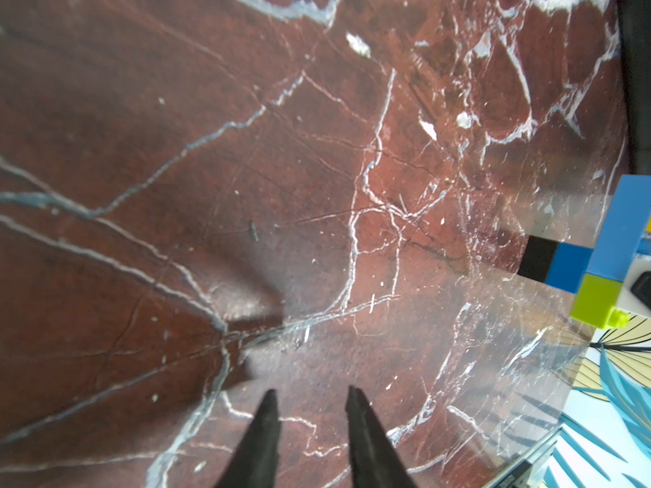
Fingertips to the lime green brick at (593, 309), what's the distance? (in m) 0.210 meters
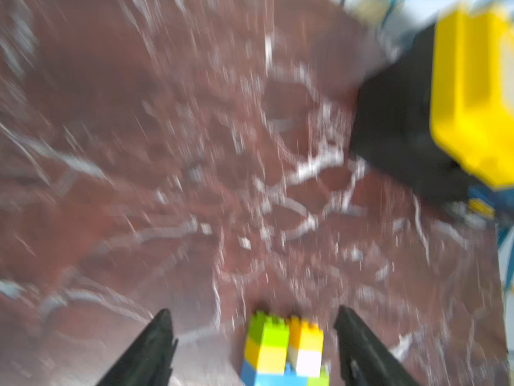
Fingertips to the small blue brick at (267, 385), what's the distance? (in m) 0.213 meters
